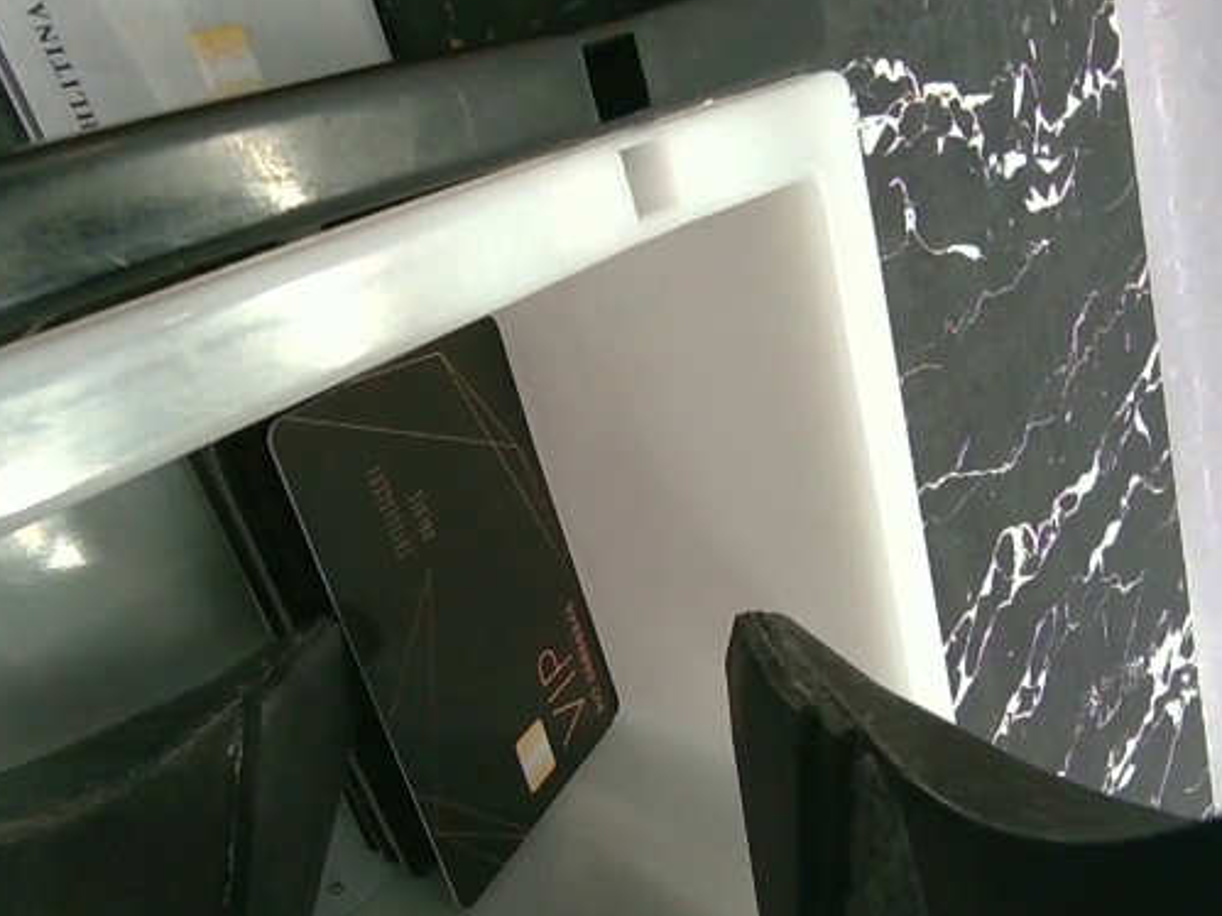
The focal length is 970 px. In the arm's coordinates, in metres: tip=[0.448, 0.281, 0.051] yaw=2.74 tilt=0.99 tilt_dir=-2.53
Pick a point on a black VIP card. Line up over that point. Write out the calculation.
Black VIP card: at (412, 473)
Where the gripper would land: (460, 605)
Offset right in the picture ~ -0.010 m
Offset up in the picture ~ 0.023 m
Picture right, in the arm's axes = (cos(yaw), sin(yaw)) = (cos(2.74), sin(2.74)) = (-0.920, 0.391)
Picture up, in the arm's axes = (-sin(yaw), cos(yaw)) = (-0.391, -0.920)
Move = offset right * picture right + offset up * picture up = -0.010 * (-0.920, 0.391) + 0.023 * (-0.391, -0.920) = (0.000, -0.025) m
Target = tip + move = (0.448, 0.281) + (0.000, -0.025) = (0.448, 0.256) m
Distance to move = sqrt(0.000**2 + (-0.025)**2) = 0.025 m
Lined up already (within 0.02 m)? 0.025 >= 0.02, so no
